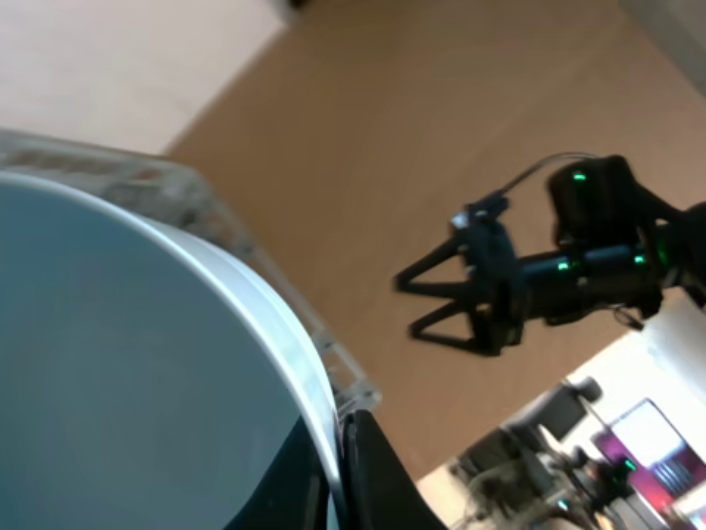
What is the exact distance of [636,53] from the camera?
779mm

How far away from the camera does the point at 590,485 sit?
7.921 feet

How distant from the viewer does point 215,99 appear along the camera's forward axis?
0.904 metres

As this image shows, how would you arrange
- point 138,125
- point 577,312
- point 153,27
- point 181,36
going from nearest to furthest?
point 577,312 → point 153,27 → point 181,36 → point 138,125

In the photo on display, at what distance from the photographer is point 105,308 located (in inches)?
5.00

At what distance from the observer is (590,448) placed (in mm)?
2626

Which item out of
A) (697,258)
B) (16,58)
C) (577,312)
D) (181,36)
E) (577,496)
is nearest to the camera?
(697,258)

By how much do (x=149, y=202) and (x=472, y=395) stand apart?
2.155 ft

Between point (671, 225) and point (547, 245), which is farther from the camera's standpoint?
point (547, 245)

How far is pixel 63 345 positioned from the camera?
0.131 metres

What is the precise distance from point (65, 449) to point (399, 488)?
116 millimetres

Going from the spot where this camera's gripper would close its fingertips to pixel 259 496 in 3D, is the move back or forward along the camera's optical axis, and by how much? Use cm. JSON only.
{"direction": "back", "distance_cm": 3.4}

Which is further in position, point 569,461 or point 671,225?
point 569,461

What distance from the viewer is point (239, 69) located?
0.881 metres

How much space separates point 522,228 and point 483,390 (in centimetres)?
30.9

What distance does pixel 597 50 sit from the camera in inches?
30.97

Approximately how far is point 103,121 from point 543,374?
85.7 centimetres

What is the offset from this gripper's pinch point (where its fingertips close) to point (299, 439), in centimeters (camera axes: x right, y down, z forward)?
(-0.5, -0.6, -1.8)

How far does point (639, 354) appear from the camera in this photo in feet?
9.212

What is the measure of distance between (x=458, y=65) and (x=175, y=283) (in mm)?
819

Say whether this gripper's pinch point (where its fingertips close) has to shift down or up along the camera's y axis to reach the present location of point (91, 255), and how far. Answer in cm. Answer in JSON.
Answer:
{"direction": "up", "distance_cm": 3.6}

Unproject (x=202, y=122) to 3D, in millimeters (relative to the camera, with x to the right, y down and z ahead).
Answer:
(-293, -275, 917)

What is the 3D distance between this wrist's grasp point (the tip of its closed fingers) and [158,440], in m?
0.069

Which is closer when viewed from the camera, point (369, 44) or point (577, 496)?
point (369, 44)

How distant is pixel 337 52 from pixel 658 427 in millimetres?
2936

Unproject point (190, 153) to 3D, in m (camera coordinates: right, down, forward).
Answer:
(-0.320, -0.219, 0.930)

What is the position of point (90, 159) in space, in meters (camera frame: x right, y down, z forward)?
(-0.296, -0.118, 0.526)
